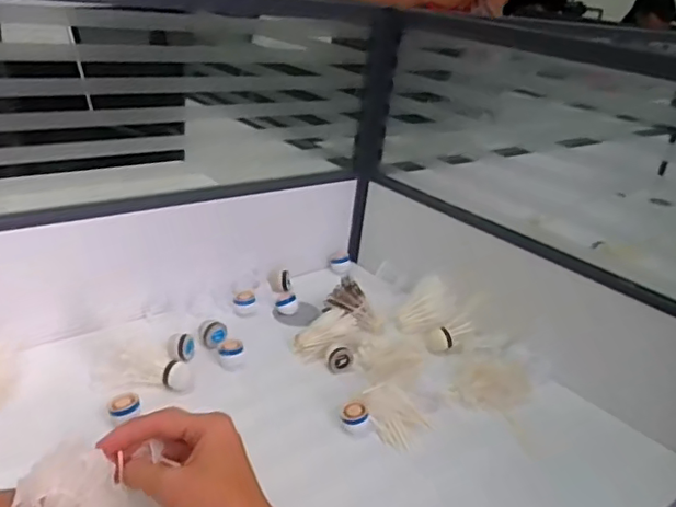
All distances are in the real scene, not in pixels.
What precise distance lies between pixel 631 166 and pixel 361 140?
38.4 centimetres

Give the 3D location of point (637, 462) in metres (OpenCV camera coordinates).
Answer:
(0.290, 0.203, 0.604)

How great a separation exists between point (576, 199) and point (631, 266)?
83mm

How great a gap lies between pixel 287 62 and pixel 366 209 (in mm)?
260

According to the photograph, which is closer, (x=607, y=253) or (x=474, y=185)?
(x=607, y=253)

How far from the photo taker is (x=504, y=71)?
2.238 feet

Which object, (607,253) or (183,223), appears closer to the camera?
(607,253)

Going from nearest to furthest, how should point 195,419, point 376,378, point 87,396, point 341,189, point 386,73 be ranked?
1. point 195,419
2. point 87,396
3. point 376,378
4. point 386,73
5. point 341,189

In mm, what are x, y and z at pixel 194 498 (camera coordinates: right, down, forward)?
(-92, 157, 400)

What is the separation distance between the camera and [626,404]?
26.44 inches

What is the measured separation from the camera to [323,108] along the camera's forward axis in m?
0.96

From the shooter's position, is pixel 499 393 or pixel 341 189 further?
pixel 341 189

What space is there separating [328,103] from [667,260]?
21.35 inches

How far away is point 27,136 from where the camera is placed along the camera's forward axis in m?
0.95

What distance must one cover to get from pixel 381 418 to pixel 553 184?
0.952ft

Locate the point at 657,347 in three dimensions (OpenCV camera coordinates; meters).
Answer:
(0.312, 0.092, 0.609)

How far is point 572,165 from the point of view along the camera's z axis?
605 mm

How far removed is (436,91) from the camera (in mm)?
769

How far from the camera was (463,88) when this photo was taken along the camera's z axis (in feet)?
2.40

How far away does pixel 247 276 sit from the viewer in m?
0.77

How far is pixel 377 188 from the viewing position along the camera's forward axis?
0.85 metres

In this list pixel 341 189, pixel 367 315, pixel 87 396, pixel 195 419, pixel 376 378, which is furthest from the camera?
pixel 341 189

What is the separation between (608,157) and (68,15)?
2.488 feet
